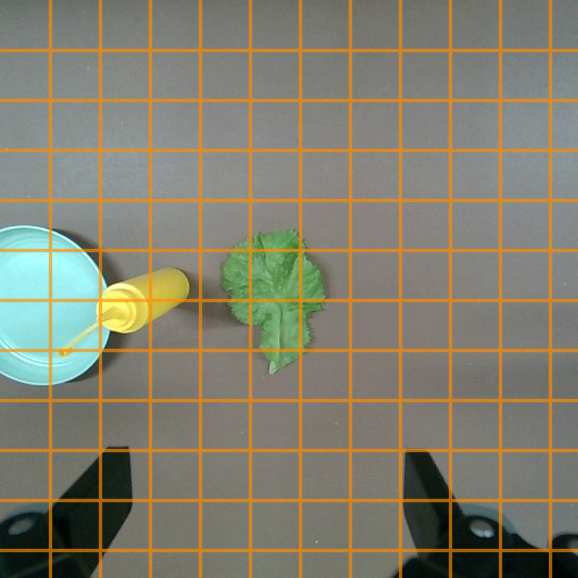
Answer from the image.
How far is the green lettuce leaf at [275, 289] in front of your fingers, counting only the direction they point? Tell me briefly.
Close to 0.386 m.
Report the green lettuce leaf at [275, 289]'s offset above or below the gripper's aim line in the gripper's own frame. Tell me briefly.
Should be 0.017 m up.
